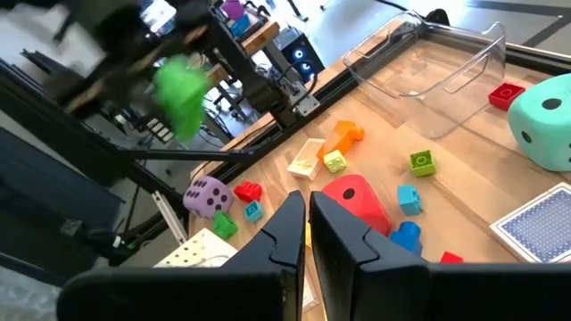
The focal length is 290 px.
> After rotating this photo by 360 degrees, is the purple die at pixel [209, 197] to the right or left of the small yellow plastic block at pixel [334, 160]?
Left.
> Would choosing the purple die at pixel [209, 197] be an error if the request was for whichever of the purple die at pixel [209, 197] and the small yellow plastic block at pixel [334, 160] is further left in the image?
No.
